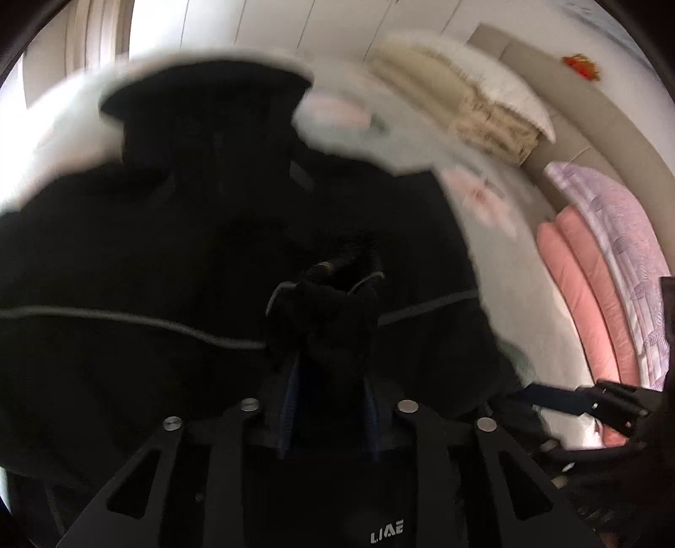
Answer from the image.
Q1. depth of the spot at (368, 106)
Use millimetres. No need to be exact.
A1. Approximately 523 mm.

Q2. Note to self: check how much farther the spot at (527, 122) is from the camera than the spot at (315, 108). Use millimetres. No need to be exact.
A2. Approximately 89 mm.

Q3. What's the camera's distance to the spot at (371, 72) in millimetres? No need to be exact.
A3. Approximately 793 mm.

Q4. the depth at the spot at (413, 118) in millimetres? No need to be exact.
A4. Approximately 590 mm.

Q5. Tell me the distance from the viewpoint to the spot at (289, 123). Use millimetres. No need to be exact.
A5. Approximately 268 mm.

